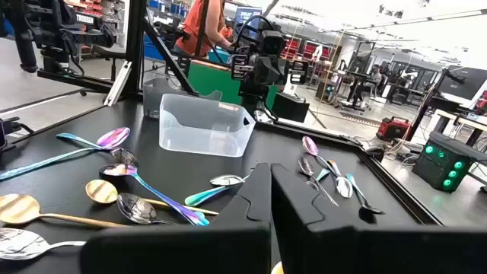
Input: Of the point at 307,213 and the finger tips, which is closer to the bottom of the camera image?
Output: the point at 307,213
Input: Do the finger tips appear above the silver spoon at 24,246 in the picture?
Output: yes
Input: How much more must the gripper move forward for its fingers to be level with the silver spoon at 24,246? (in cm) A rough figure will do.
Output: ~8 cm
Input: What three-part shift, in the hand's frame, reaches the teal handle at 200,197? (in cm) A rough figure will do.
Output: left 7 cm, down 15 cm and forward 21 cm
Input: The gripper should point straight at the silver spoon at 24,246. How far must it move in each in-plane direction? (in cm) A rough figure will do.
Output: left 21 cm and down 12 cm
